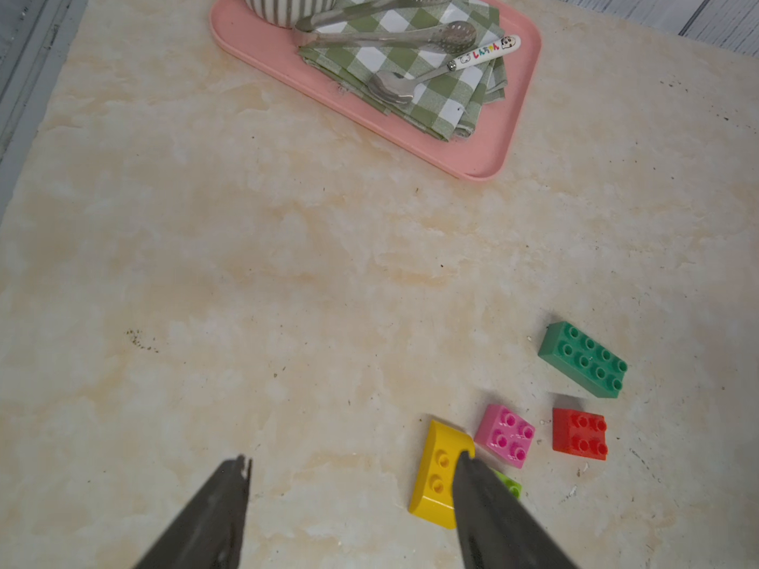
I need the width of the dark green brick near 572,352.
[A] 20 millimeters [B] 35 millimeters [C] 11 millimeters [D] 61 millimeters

[B] 35 millimeters

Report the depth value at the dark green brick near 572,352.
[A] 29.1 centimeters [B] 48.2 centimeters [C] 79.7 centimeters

[A] 29.1 centimeters

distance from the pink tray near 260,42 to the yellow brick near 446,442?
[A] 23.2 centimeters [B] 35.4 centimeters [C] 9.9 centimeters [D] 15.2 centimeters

[B] 35.4 centimeters

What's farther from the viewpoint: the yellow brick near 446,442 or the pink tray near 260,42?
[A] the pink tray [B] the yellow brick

[A] the pink tray

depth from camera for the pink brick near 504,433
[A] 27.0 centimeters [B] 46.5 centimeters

[A] 27.0 centimeters

